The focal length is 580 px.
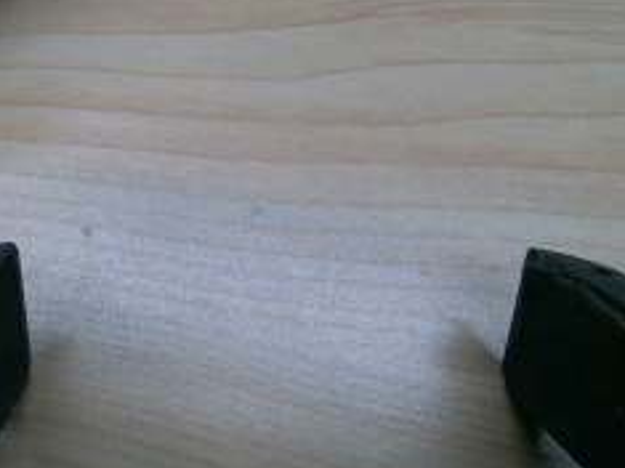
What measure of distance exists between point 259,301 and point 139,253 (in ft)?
0.080

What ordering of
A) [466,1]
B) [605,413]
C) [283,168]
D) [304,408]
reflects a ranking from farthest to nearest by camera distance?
[466,1] > [283,168] > [304,408] > [605,413]

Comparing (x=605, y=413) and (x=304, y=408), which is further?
(x=304, y=408)

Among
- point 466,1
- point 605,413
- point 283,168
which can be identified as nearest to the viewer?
point 605,413

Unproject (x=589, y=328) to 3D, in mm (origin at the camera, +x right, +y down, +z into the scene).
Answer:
(34, 12, 77)

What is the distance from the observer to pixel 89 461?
0.283 ft

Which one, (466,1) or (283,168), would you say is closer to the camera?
(283,168)

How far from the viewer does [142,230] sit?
108mm

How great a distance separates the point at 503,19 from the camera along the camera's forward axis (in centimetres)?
15.0

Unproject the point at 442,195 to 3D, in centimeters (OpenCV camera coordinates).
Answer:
(2.5, -0.8, 12.1)

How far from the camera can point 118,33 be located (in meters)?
0.132

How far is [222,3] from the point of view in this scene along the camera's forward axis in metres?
0.140

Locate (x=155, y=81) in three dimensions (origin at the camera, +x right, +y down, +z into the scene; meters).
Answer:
(-0.035, -0.034, 0.126)

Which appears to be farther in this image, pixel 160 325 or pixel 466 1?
pixel 466 1

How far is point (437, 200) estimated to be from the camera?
121 millimetres

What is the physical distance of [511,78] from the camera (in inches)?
5.51

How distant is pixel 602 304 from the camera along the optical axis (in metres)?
0.076

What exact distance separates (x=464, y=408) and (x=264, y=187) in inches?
2.13

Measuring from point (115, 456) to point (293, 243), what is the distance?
0.050 metres

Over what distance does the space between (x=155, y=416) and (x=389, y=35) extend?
101 mm

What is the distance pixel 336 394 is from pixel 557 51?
9.9cm

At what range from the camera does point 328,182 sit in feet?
0.391

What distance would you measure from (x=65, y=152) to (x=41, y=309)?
0.114ft
